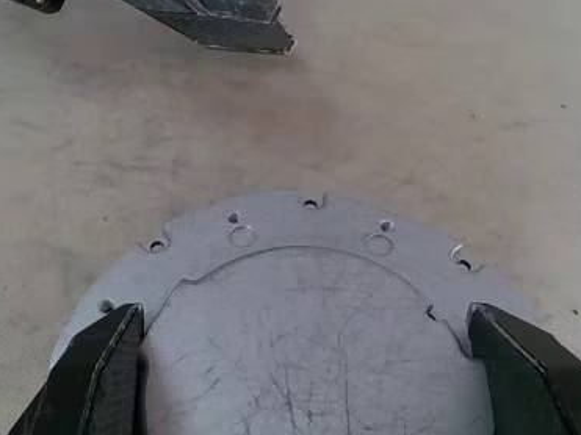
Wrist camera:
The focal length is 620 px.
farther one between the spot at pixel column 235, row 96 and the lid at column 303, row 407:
The spot at pixel column 235, row 96
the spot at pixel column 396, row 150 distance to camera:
6.1 in
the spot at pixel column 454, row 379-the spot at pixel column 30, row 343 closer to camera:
The spot at pixel column 454, row 379
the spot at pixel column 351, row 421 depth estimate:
3.6 in
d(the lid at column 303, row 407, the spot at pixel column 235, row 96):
3.6 in
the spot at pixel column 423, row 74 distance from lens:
6.7 in
